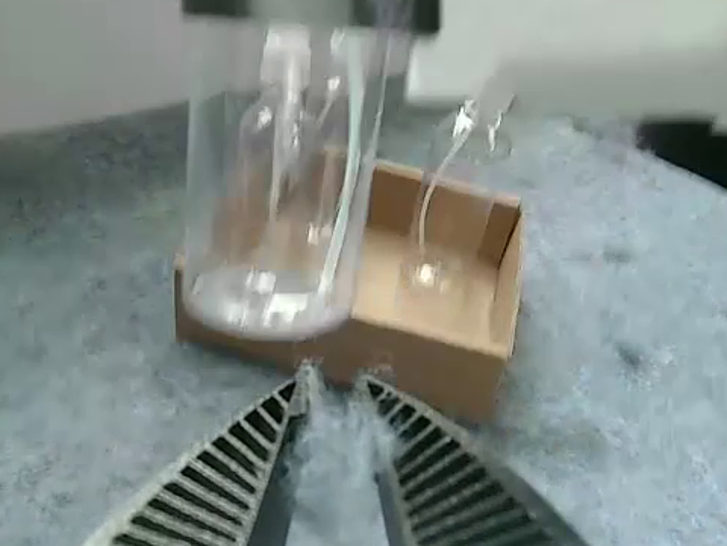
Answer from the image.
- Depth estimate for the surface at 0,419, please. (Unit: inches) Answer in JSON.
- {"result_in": 10.7}
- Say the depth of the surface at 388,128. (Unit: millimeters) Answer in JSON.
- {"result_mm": 616}
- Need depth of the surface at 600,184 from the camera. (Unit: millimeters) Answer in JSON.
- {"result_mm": 582}
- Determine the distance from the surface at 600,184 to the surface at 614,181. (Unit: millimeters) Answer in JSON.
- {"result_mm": 20}
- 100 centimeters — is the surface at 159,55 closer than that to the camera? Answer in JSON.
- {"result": true}
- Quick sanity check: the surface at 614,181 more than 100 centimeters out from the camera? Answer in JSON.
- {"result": false}
